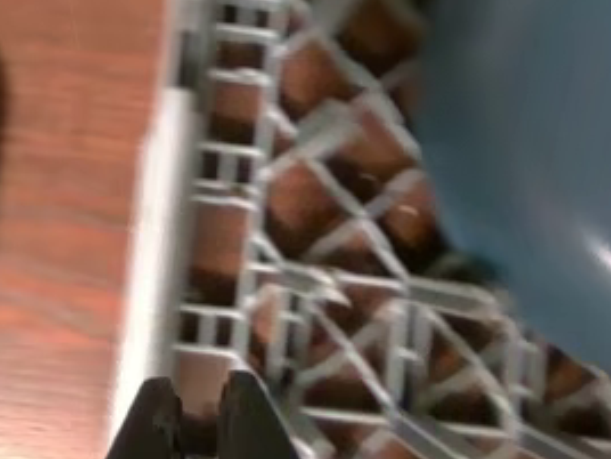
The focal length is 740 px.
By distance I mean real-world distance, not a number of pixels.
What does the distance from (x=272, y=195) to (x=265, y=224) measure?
13 millimetres

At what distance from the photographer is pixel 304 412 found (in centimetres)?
31.0

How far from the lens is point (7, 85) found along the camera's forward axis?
1.001 feet

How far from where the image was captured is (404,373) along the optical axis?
1.053 feet

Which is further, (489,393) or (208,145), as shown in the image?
(489,393)

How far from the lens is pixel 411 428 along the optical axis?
1.023 feet

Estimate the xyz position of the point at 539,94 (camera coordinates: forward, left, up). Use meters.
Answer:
(0.242, -0.073, 0.043)

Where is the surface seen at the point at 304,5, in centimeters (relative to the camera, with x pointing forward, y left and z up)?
(31.0, 0.1, 9.5)

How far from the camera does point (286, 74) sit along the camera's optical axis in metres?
0.325

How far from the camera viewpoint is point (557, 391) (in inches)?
13.18

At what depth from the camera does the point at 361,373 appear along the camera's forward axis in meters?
0.320

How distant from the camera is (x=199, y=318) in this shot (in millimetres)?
307

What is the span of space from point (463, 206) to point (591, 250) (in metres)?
0.042

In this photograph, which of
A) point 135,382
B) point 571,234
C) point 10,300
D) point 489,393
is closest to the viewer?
point 135,382

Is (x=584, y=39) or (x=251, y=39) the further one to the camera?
(x=251, y=39)

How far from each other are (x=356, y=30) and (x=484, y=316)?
0.135m

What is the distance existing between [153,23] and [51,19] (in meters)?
0.045

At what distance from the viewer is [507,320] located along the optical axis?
0.328 meters

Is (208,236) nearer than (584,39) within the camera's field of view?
No

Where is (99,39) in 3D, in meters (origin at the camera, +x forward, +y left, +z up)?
(0.313, 0.091, 0.083)

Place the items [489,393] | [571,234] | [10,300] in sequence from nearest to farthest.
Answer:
[571,234] < [10,300] < [489,393]

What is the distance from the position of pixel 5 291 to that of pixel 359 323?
0.493 feet

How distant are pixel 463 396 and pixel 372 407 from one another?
0.130 feet
